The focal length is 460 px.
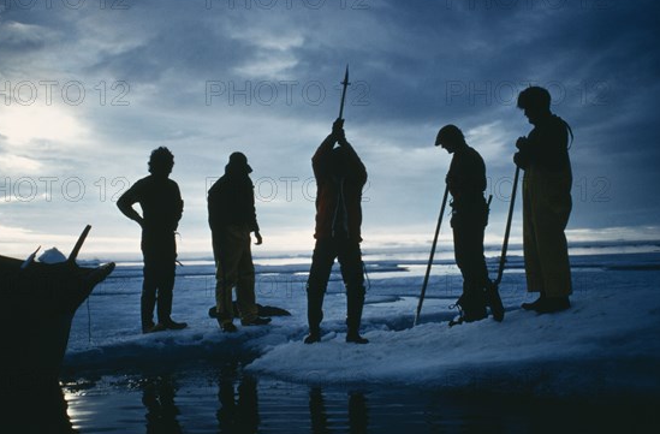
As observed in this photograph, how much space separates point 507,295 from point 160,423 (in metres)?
10.1

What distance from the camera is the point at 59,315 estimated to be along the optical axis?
3.56 m

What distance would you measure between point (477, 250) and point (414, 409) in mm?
2193

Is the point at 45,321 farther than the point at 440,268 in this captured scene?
No

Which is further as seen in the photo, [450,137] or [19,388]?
[450,137]

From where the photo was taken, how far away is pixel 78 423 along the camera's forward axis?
3.00 metres

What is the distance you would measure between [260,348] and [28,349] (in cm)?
286

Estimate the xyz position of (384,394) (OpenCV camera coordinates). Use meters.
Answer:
(0.42, 1.39, 3.57)

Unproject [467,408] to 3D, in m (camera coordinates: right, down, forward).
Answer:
(0.94, 1.31, 3.14)

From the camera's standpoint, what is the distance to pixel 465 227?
16.1 feet

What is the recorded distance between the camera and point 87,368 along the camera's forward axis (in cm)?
500

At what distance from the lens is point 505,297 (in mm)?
10841

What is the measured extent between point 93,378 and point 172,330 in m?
1.72

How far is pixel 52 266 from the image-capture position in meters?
3.56

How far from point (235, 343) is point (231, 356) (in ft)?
0.97

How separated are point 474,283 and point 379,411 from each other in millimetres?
2206

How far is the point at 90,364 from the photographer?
16.8 ft

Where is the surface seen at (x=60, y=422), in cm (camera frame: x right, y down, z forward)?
(-180, 137, 302)

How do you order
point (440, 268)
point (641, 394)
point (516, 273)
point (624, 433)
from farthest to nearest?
point (440, 268), point (516, 273), point (641, 394), point (624, 433)

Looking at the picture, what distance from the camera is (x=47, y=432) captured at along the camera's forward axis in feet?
9.23

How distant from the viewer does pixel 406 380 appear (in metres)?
3.77

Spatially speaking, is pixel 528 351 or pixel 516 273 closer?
pixel 528 351

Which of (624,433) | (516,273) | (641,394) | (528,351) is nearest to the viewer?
(624,433)
